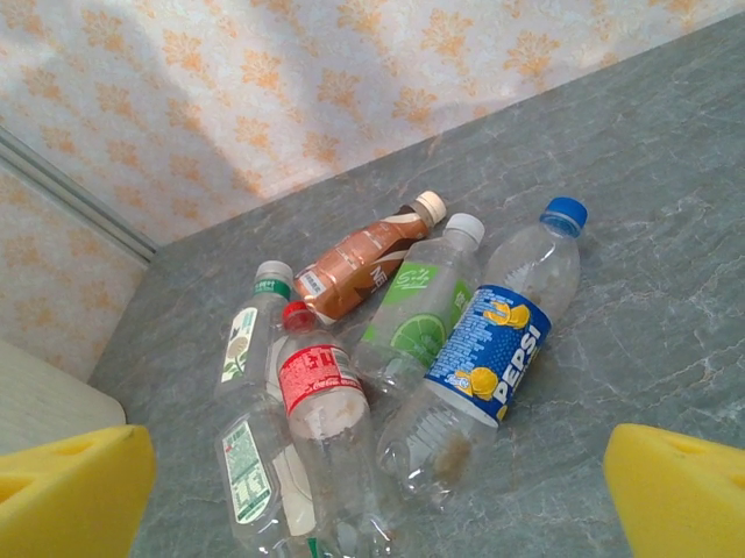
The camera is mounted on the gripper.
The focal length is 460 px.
Question: To keep a napkin apart from the white-and-green-label bottle at x=242, y=343, which side of the photo, left or right, should it be placed on?
Answer: right

Question: Placing a thin print of this photo face up on a lightbox and looking down, which side would the white-and-green-label bottle at x=242, y=343 appear on: right or left?
Answer: left

Question: In the camera image, which side of the red-label bottle at x=320, y=384, left or right, is the one nearer the gripper?
Answer: right

